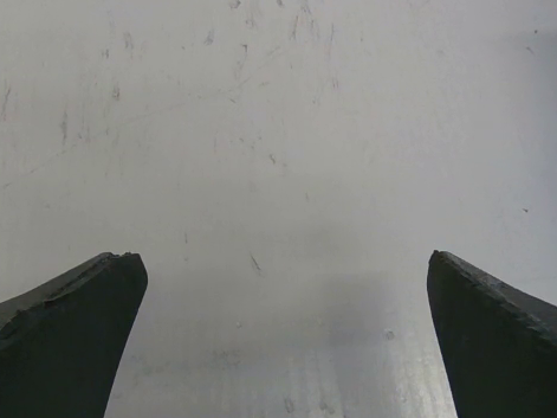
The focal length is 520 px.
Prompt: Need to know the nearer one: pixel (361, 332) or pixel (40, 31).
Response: pixel (361, 332)

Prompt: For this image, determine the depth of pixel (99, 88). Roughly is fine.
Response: about 22 cm

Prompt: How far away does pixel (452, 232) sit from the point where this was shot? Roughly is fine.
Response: about 20 cm

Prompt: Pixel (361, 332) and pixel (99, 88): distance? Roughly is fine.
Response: about 15 cm

